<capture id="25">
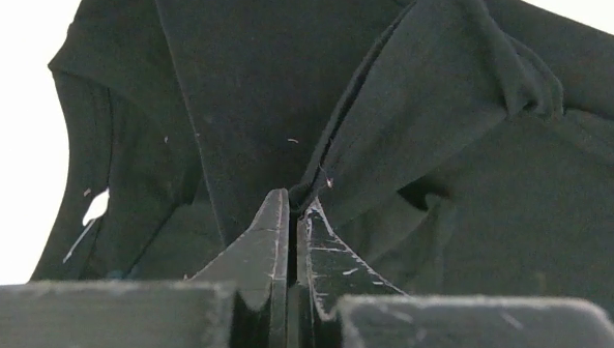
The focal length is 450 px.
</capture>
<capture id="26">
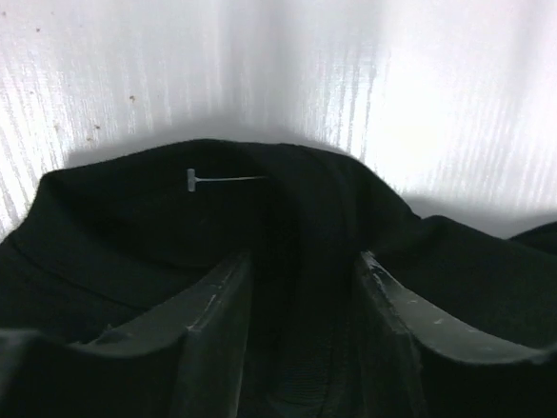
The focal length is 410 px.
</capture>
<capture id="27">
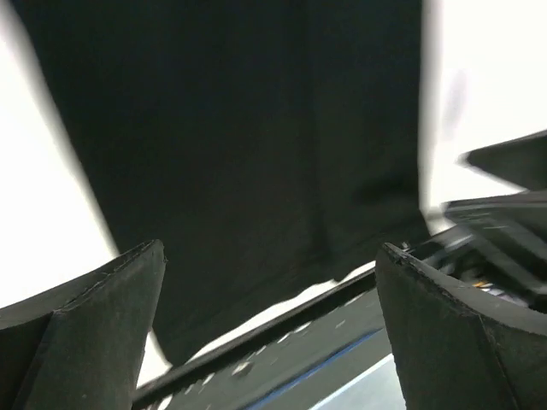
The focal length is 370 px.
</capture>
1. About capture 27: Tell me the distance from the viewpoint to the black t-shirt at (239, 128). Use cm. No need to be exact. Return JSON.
{"result_cm": 22}
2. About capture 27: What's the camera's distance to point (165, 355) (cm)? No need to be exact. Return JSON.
{"result_cm": 25}
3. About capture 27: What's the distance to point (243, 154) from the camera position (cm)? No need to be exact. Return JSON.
{"result_cm": 23}
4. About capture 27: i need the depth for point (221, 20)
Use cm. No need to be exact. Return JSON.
{"result_cm": 19}
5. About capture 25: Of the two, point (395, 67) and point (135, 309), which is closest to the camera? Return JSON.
{"result": "point (135, 309)"}
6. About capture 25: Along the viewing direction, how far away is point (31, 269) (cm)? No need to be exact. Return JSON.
{"result_cm": 28}
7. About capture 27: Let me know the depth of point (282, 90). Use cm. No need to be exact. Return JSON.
{"result_cm": 22}
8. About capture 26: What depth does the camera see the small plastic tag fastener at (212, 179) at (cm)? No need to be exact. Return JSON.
{"result_cm": 13}
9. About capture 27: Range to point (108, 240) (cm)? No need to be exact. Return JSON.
{"result_cm": 20}
